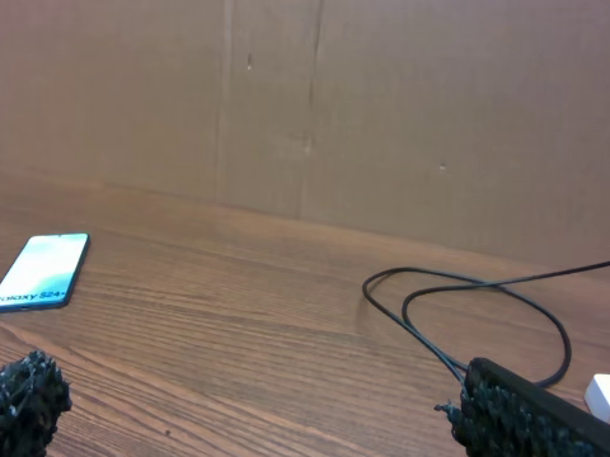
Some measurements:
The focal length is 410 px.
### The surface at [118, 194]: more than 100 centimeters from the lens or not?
no

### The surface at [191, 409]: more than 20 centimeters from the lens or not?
yes

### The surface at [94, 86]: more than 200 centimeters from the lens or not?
no

